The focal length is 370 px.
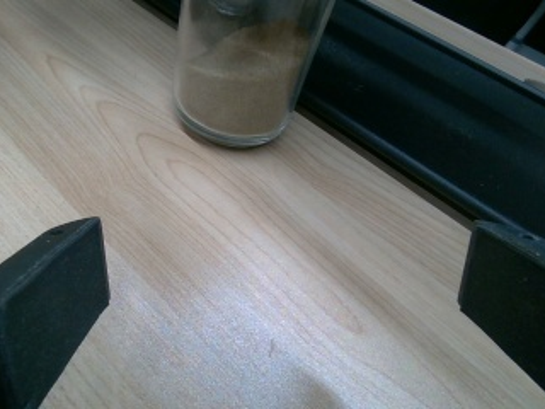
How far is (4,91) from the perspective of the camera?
0.530 ft

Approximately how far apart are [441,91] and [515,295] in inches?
9.17

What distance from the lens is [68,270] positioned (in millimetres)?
70

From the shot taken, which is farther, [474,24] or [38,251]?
[474,24]

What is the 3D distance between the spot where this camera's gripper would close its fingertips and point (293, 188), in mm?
64

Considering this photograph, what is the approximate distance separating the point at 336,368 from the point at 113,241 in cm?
8.7

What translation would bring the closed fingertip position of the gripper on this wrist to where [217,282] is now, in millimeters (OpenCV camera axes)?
(-21, 21, 16)

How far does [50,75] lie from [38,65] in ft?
0.034

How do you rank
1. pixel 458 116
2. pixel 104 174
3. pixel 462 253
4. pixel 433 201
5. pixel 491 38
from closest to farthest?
pixel 104 174, pixel 462 253, pixel 433 201, pixel 458 116, pixel 491 38

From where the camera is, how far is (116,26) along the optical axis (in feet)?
0.754

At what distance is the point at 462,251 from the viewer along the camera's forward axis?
0.589 ft

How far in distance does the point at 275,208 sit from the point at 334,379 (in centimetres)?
7.1

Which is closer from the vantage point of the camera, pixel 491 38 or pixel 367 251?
pixel 367 251

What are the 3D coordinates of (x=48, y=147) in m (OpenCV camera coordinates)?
(-0.093, -0.024, 0.147)

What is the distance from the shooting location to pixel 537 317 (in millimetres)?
74

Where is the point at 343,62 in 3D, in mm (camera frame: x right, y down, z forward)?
(50, -101, 265)

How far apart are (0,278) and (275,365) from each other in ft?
0.271

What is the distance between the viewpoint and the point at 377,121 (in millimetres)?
221

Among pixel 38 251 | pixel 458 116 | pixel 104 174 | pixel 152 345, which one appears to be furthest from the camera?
pixel 458 116

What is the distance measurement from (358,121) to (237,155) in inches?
3.15

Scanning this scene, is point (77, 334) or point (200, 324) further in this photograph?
point (200, 324)

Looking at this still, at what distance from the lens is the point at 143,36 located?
23.0cm

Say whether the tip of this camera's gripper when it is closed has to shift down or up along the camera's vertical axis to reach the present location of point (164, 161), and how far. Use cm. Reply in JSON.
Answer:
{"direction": "up", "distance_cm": 2.6}

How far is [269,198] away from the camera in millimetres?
165

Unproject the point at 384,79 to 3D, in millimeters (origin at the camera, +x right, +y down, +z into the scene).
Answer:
(78, -88, 263)

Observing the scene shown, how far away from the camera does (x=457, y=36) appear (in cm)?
43.0

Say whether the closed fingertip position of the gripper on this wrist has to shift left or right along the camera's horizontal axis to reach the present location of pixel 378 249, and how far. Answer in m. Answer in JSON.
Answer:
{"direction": "right", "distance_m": 0.044}
